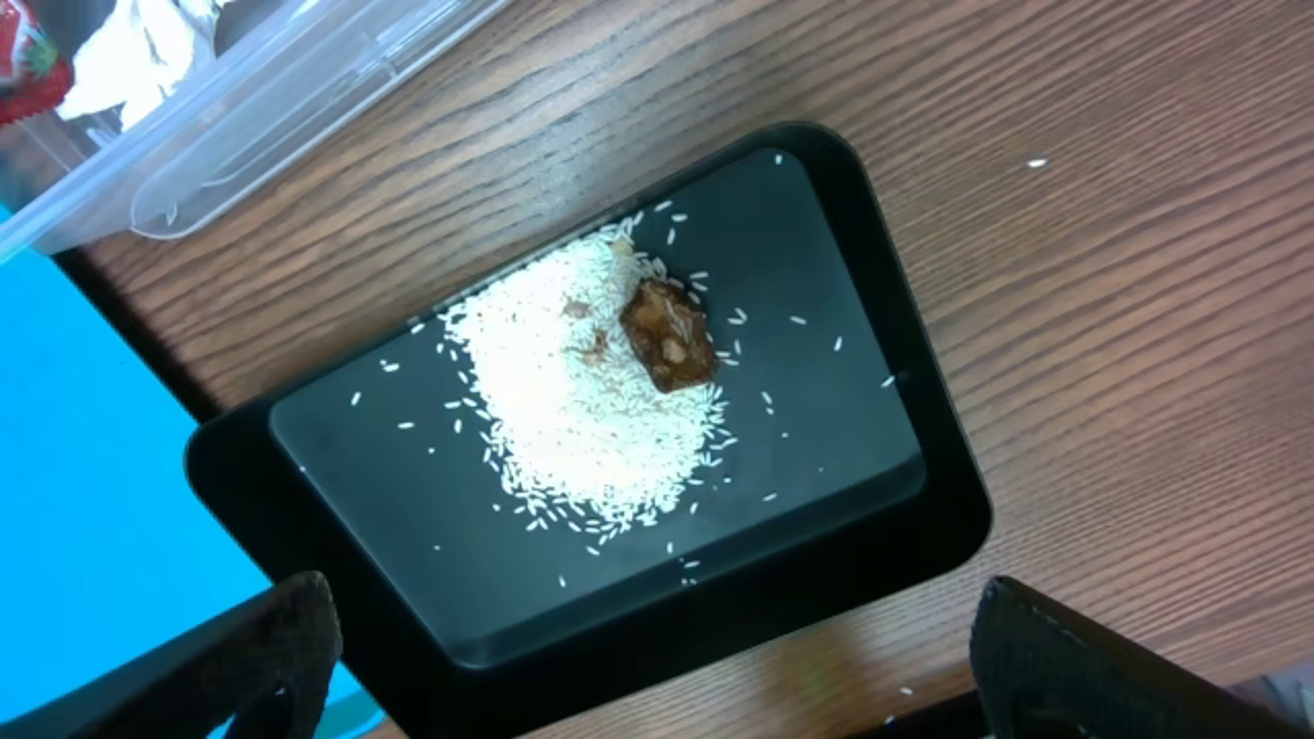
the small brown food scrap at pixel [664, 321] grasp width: 2.9 cm.
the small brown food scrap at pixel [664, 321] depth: 24.7 cm.
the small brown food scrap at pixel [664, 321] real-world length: 4.3 cm.
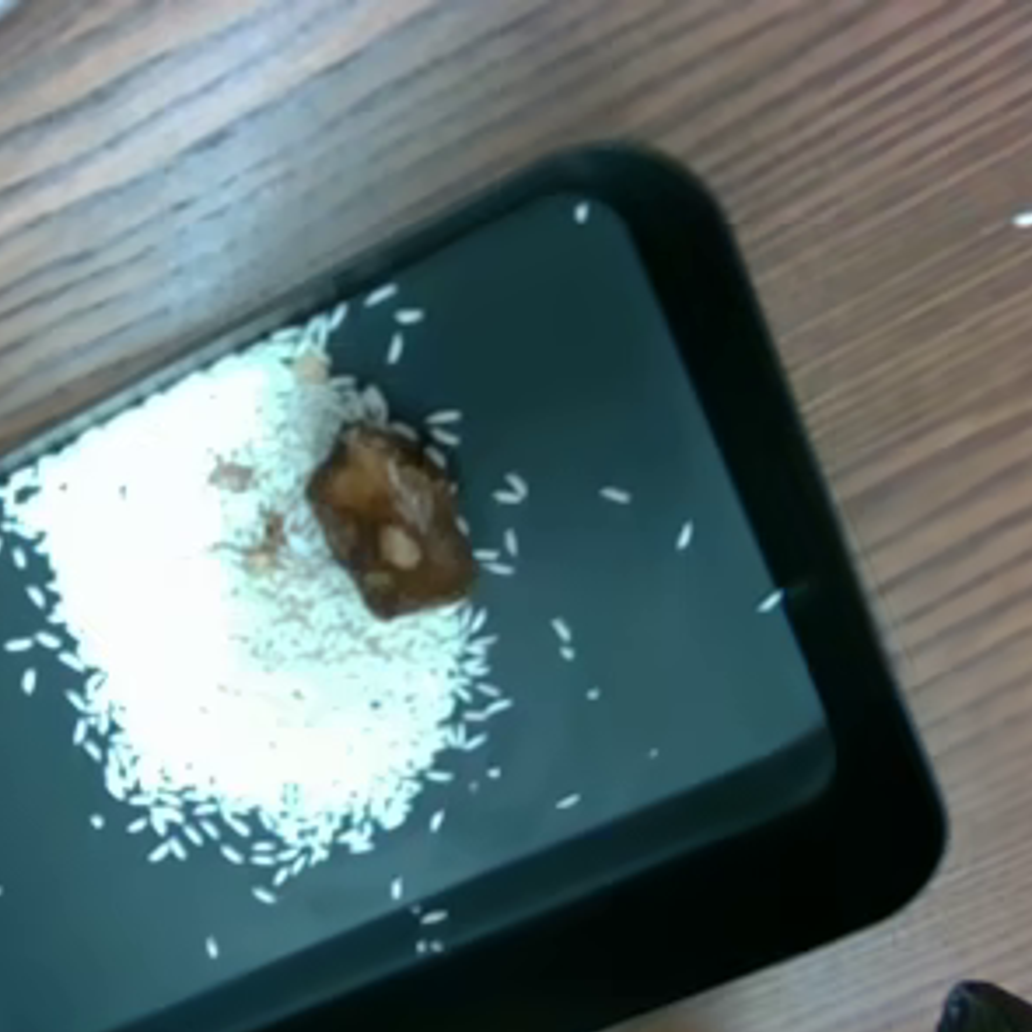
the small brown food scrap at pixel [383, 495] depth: 24.3 cm.
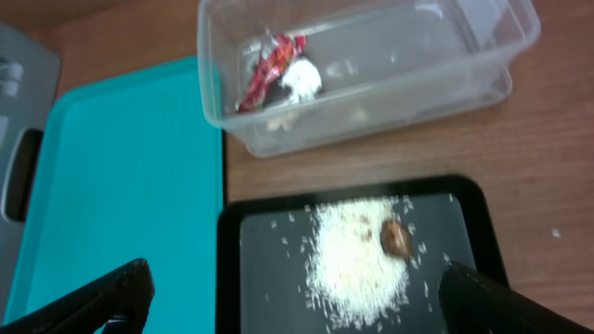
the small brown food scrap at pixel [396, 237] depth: 29.6 cm.
